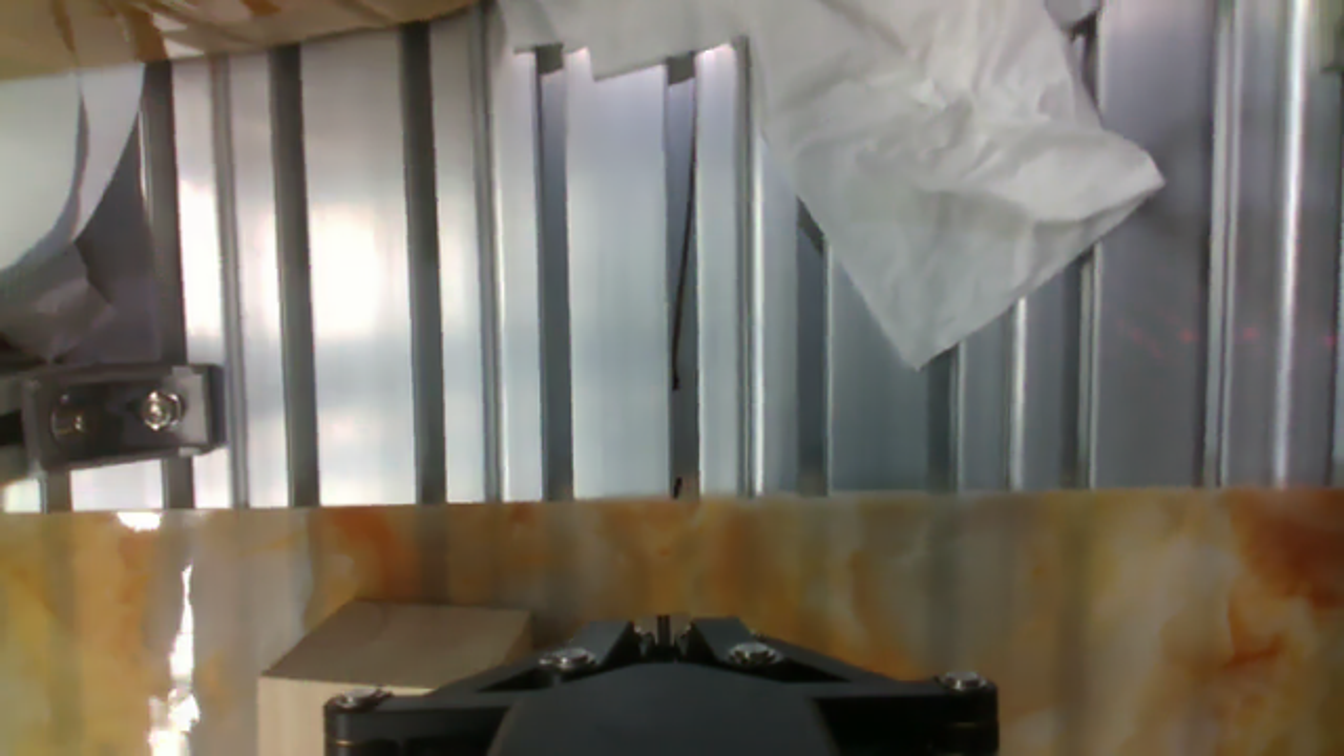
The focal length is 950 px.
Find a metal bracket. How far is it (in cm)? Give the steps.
Pixel: (106, 412)
Edge pixels: (122, 370), (129, 460)
Size in pixels = √((129 - 122)² + (460 - 370)²) = 90 px
Physical size ≈ 2.8 cm
Distance = focal length × physical size / size in pixels = 950 × 2.8 / 90 = 29.6 cm
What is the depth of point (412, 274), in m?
0.294
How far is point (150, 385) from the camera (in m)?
0.288
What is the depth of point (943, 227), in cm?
28.4
